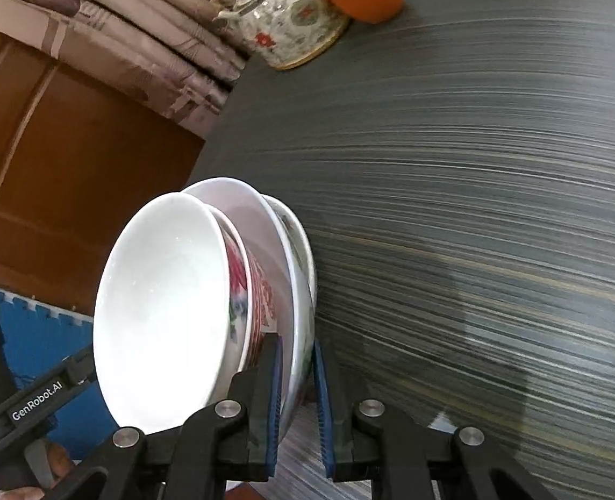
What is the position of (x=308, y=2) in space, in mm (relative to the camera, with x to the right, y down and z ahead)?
(5, -269, 286)

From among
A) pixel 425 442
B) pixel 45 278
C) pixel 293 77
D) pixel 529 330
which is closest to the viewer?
pixel 425 442

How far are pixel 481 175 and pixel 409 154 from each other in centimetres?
5.8

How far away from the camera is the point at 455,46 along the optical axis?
0.23 metres

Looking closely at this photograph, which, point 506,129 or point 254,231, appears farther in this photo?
point 506,129

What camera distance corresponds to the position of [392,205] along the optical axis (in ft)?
0.72

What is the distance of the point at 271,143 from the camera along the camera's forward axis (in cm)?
33.2

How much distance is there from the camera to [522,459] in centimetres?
11.8

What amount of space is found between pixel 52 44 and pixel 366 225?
83.0 centimetres

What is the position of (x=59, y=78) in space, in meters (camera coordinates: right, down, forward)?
(-0.628, -0.450, 0.588)

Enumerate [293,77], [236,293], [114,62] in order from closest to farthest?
[236,293], [293,77], [114,62]

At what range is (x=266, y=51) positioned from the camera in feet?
1.14

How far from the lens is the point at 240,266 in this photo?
11.6 cm

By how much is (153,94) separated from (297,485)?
2.762 feet

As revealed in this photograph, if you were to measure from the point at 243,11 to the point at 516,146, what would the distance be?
31.6cm

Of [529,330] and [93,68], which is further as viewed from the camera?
[93,68]

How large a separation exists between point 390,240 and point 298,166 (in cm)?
12.2

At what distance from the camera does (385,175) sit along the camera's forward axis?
23.3cm

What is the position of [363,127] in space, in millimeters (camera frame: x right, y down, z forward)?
(47, -102, 261)

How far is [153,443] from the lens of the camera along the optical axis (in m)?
0.07

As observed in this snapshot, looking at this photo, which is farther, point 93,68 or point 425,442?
point 93,68

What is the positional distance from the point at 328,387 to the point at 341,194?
186mm

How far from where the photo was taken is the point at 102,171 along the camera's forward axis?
2.471ft
